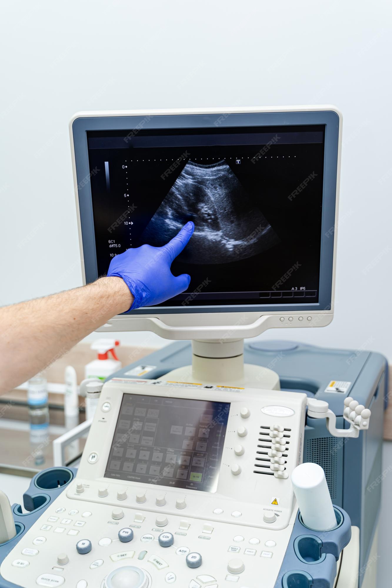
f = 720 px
Query: Looking at the blue latex glove, how wide is it?
Result: 9.8cm
Query: Can the hand, opened 21cm, get around the ultrasound monitor? (Y/N)
Result: N
Query: Let me know the depth of the blue latex glove.
Result: 114.1cm
Query: Of the ultrasound monitor and the spray bottle located at (101,367), which sits deeper in the scene?
Result: the spray bottle
